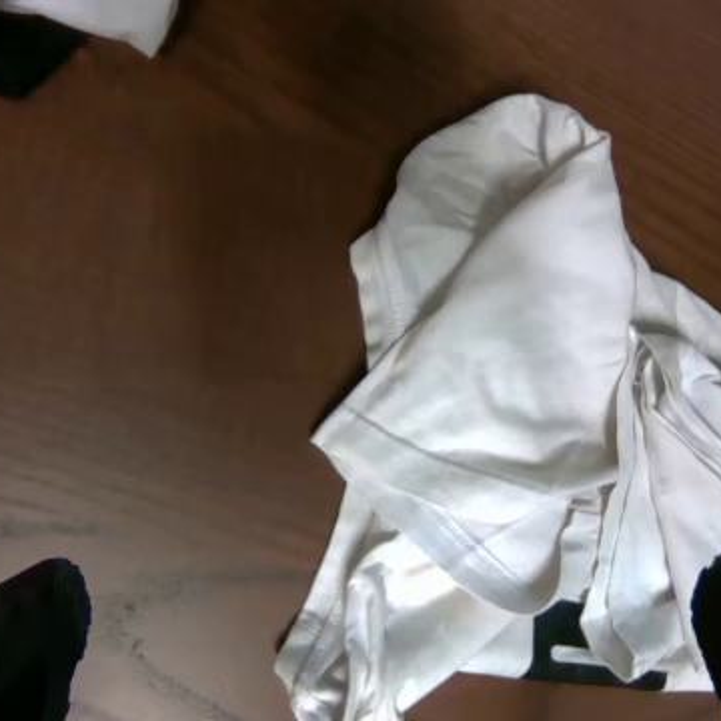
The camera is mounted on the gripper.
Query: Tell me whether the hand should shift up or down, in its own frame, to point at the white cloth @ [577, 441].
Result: Down.
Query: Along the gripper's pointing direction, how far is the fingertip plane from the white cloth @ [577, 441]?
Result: 0.196 m.
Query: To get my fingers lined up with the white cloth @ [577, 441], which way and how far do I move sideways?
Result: Right: 0.089 m.
